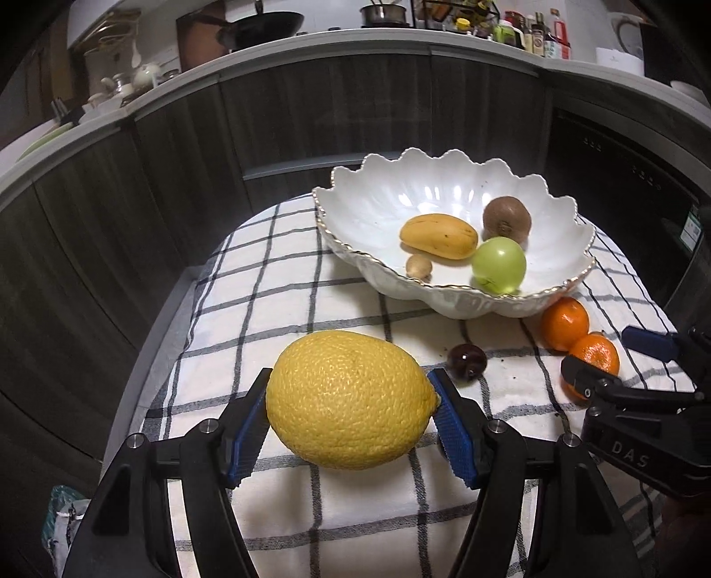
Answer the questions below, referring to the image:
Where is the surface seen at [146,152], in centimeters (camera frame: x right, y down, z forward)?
(-70.6, -51.2, 62.8)

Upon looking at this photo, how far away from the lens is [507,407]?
0.155 meters

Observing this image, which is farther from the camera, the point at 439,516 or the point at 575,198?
the point at 575,198

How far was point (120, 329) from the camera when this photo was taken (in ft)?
2.025

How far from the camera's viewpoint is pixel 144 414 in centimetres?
63.6

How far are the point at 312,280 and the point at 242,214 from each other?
2.435 feet

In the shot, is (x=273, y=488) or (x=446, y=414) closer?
(x=446, y=414)

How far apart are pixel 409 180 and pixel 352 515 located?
0.364 m

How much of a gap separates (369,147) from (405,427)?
801 millimetres

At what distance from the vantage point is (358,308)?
23.1 cm

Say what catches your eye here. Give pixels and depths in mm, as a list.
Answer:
- white scalloped bowl [369, 196]: 313 mm
- big yellow lemon [349, 398]: 77 mm

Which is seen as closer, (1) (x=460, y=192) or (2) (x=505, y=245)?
(2) (x=505, y=245)

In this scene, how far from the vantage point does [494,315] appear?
0.696 ft

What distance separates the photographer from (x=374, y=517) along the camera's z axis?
0.380 feet

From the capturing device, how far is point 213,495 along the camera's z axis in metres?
0.045

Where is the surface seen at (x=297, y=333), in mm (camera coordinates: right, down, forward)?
(-45, 26, 217)

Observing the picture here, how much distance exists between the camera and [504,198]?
0.246m

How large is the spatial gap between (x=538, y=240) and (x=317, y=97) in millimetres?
672
